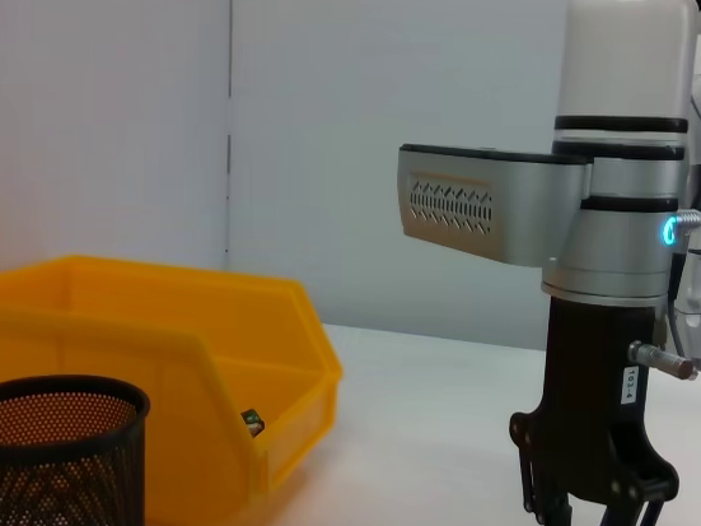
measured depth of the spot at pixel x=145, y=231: 73.2 centimeters
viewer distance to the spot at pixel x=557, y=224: 32.2 centimeters
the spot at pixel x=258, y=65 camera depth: 88.4 centimeters
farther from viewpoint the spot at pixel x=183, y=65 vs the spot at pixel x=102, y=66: the spot at pixel x=183, y=65
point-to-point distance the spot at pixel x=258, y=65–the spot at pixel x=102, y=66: 27.6 centimeters
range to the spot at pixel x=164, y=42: 73.3 centimeters
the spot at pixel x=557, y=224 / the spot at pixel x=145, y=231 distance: 49.5 centimeters
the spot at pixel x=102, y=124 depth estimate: 64.2 centimeters
